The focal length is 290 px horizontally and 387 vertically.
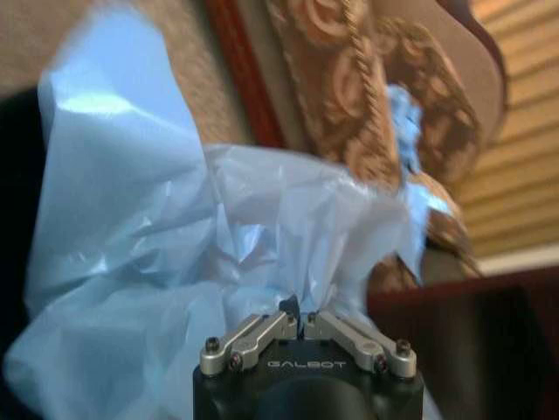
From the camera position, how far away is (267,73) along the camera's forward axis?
0.83 m

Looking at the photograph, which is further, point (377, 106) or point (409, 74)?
point (409, 74)

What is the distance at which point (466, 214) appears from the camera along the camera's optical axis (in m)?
2.81

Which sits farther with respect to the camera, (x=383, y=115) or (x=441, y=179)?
(x=441, y=179)

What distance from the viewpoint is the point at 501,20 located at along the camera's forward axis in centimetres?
197.1

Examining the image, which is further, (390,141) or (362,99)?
(390,141)

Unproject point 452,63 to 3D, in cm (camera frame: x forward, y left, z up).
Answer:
(154.5, -92.5, 61.4)

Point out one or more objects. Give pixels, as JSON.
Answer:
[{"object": "bag", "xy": [167, 254]}]

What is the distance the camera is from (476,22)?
5.033 ft

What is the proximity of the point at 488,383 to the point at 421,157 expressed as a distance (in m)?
1.13

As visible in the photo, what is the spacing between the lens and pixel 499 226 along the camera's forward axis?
9.398ft

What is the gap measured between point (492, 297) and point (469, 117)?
3.756 ft

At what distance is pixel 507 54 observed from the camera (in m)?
2.06

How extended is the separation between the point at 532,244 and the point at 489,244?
1.173ft

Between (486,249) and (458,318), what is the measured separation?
304.1 cm

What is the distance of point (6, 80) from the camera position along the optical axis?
0.41 meters

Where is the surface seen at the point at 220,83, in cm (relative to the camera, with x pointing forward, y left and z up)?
(92.8, 20.6, 31.8)

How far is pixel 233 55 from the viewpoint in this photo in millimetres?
807
